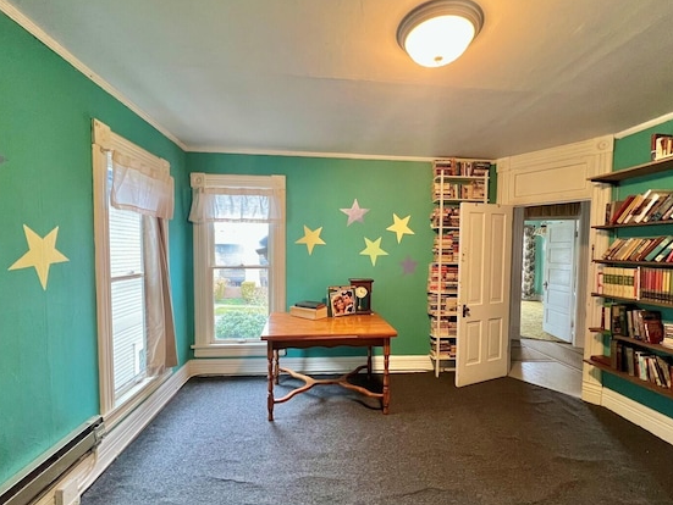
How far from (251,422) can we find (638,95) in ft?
11.8

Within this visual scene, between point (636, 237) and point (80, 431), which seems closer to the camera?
point (80, 431)

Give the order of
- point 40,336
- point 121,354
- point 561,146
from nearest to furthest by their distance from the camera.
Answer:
point 40,336
point 121,354
point 561,146

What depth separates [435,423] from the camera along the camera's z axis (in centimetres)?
253

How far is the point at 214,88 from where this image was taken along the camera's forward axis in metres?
2.15

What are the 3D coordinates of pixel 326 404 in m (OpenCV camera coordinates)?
(-0.08, 1.38, 2.85)

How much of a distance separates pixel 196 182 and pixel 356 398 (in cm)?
272

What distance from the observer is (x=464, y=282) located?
330 cm

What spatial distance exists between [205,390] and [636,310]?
380 centimetres

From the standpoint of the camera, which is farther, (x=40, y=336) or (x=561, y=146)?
(x=561, y=146)

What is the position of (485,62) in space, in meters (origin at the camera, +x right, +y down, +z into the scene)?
(0.80, -1.02, 1.76)

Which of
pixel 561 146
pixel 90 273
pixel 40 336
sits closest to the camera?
pixel 40 336

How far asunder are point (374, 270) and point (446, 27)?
101 inches

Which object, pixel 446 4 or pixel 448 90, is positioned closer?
pixel 446 4

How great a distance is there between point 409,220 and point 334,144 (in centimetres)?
119

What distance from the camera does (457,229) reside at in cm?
366

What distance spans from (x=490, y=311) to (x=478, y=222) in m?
0.98

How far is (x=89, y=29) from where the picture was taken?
1.61 metres

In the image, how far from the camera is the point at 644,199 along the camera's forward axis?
239cm

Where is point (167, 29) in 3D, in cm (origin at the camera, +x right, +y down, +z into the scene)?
(-78, -103, 158)

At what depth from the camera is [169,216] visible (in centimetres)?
290

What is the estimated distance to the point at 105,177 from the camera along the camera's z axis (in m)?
2.10

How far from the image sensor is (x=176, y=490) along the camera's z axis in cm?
182
